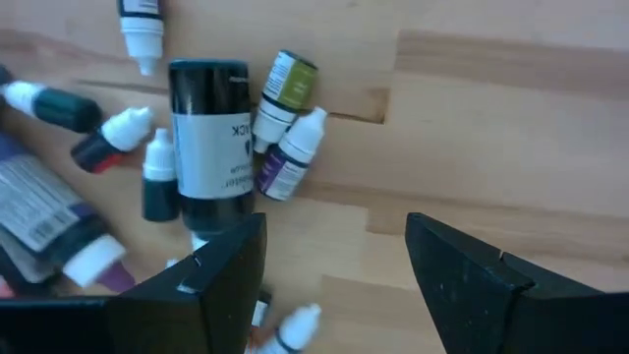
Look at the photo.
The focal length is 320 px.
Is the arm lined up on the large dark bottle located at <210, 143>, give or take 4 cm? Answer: Nope
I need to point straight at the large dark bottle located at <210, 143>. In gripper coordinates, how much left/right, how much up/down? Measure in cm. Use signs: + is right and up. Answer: -5, 2
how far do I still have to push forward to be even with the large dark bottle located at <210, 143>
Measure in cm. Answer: 4
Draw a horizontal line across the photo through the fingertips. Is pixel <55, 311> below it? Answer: Yep
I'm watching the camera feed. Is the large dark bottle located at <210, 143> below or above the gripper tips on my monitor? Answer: Above
